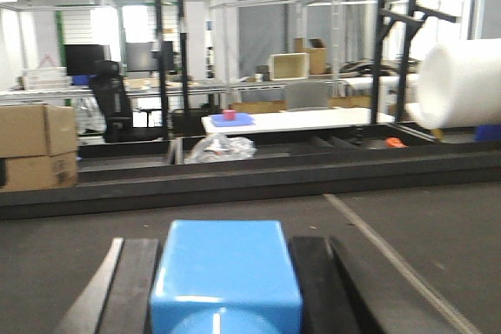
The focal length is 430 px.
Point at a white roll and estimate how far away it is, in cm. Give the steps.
Location: (459, 81)
Opposite edges: (454, 43), (454, 126)
Size in the image = 126 - 43 = 83 px
True size ≈ 27.7 cm
Depth = focal length · true size / size in the image = 430 · 27.7 / 83 = 143.5 cm
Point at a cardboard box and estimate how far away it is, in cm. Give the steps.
Location: (1, 149)
Opposite edges: (7, 106), (11, 190)
Size in the image = √((11 - 7)² + (190 - 106)²) = 84 px
True size ≈ 21.3 cm
Depth = focal length · true size / size in the image = 430 · 21.3 / 84 = 109.0 cm
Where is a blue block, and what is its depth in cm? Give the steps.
Location: (227, 300)
Opposite edges: (150, 297), (300, 297)
Size in the image = 300 - 150 = 150 px
True size ≈ 2.8 cm
Depth = focal length · true size / size in the image = 430 · 2.8 / 150 = 8.0 cm
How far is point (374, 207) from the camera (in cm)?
107.6
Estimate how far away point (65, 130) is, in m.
1.127
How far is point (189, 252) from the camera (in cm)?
9.5
